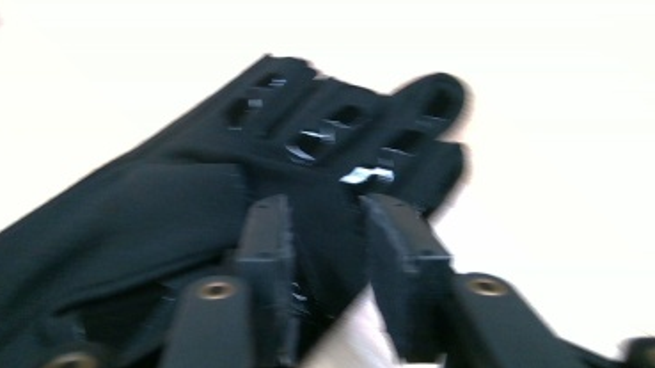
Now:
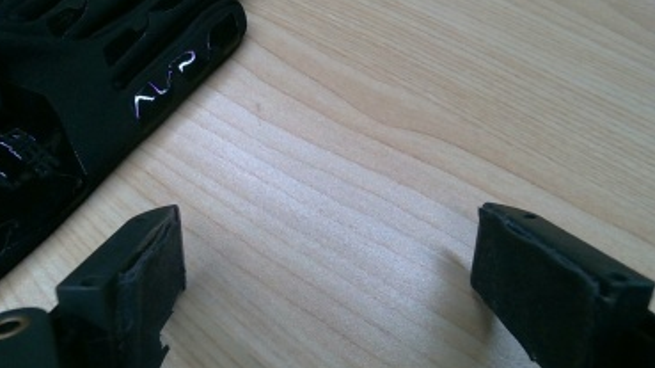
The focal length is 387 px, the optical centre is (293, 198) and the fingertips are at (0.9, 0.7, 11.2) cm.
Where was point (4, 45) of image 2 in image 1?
[256, 165]
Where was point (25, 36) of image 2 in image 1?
[273, 159]
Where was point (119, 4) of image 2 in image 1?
[354, 135]
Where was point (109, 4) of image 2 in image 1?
[349, 136]
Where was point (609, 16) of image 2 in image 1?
out of view
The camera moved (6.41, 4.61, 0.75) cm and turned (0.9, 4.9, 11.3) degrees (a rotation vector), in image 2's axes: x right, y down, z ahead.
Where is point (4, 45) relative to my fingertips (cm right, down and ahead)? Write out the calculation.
In image 1: (256, 165)
Lens distortion: small
Corrected for the turn = (256, 165) rotated by (-0.9, -4.9, -11.3) degrees = (217, 182)
Disparity in x = 217 − 4 = 213 px
Pixels from centre = 217 − 293 = -76 px
Depth = (focal length × move right − pixels from centre × move ahead) ÷ disparity = (387 × 6.41 − (-76) × 0.75) ÷ 213 = (2480.67 − (-57)) ÷ 213 = 2537.67 ÷ 213 = 11.9 cm
Right of the camera = (x − centre x) × depth ÷ focal length = (4 − 293) × 11.9 ÷ 387 = -8.9 cm
Down from the camera = (y − centre y) × depth ÷ focal length = (45 − 198) × 11.9 ÷ 387 = -4.7 cm
Offset = (right, down, depth) − fingertips = (-8.9, -4.7, 11.9) − (0.9, 0.7, 11.2) = (-9.8, -5.4, 0.7) cm
Between the fingers? no
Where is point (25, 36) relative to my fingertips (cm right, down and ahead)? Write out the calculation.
In image 1: (273, 159)
Lens distortion: small
Corrected for the turn = (273, 159) rotated by (-0.9, -4.9, -11.3) degrees = (233, 173)
Disparity in x = 233 − 25 = 208 px
Pixels from centre = 233 − 293 = -60 px
Depth = (focal length × move right − pixels from centre × move ahead) ÷ disparity = (387 × 6.41 − (-60) × 0.75) ÷ 208 = (2480.67 − (-45)) ÷ 208 = 2525.67 ÷ 208 = 12.1 cm
Right of the camera = (x − centre x) × depth ÷ focal length = (25 − 293) × 12.1 ÷ 387 = -8.4 cm
Down from the camera = (y − centre y) × depth ÷ focal length = (36 − 198) × 12.1 ÷ 387 = -5.1 cm
Offset = (right, down, depth) − fingertips = (-8.4, -5.1, 12.1) − (0.9, 0.7, 11.2) = (-9.3, -5.8, 0.9) cm
Between the fingers? no
